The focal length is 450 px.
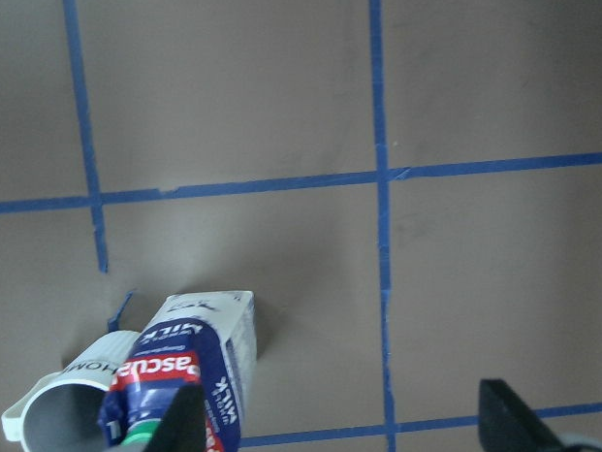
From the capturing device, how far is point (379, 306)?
1.332 feet

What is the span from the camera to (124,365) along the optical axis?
0.242m

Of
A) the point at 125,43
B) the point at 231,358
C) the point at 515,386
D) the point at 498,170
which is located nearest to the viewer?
the point at 231,358

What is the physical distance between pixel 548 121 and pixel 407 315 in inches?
8.15

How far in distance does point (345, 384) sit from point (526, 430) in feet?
1.051

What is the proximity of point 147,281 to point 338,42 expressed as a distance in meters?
0.260

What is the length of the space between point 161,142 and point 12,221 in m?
0.146

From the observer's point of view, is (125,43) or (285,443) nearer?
(125,43)

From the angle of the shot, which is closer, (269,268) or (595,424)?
(269,268)

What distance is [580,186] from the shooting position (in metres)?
0.393

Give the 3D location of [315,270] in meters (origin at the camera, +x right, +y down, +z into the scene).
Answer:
(0.013, 0.039, 0.399)

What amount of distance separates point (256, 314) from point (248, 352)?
5.0cm

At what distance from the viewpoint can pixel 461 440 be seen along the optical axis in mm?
431

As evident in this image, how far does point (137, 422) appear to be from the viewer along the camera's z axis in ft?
0.742

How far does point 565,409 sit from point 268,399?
0.286 metres

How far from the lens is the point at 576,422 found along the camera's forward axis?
1.415ft

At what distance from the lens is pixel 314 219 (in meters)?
0.392

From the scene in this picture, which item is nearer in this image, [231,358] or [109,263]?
[231,358]

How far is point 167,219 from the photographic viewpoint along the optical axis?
1.275 feet

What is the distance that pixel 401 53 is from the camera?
37.1 cm

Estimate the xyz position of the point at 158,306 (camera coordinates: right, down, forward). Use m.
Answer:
(-0.126, 0.072, 0.401)

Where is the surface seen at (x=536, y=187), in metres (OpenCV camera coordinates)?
(0.206, -0.033, 0.392)

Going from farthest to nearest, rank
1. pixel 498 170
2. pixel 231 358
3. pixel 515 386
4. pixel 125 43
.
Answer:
pixel 515 386, pixel 498 170, pixel 125 43, pixel 231 358
